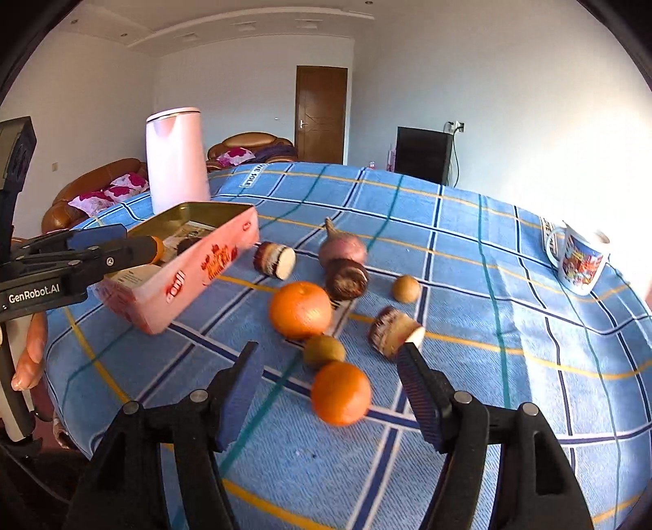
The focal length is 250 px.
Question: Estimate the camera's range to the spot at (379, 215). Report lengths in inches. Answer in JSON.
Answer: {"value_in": 15.6}

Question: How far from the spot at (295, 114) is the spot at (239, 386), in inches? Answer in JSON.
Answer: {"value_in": 179.2}

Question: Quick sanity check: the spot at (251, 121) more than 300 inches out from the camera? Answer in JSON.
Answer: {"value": false}

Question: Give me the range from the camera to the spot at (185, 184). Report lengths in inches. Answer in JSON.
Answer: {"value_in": 16.2}

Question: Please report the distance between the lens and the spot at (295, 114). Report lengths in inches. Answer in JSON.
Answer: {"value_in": 140.3}

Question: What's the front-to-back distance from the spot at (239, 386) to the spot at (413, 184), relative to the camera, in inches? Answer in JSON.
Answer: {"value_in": 13.3}

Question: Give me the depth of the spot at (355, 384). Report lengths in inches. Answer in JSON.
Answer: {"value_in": 4.9}

